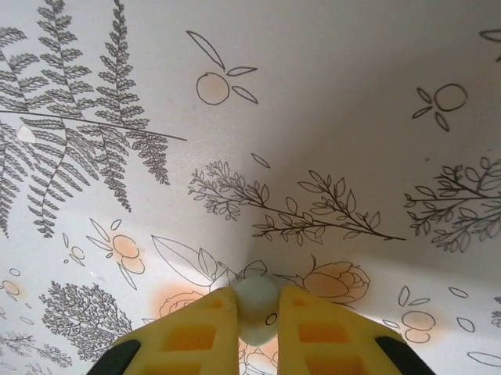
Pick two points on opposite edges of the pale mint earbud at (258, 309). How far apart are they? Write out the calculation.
Actual size ≈ 2.0 cm
Opposite edges: (255, 275), (263, 344)
Size in pixels = sqrt((263 - 255)^2 + (344 - 275)^2) = 69 px
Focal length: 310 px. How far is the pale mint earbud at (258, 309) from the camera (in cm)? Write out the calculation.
Distance = focal length * actual size / size in pixels = 310 * 2.0 / 69 = 9.0 cm
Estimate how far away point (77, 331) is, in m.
0.145
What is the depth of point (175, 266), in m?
0.106
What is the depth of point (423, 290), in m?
0.084
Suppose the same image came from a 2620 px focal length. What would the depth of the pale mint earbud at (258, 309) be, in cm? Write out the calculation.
Distance = focal length * actual size / size in pixels = 2620 * 2.0 / 69 = 75.9 cm
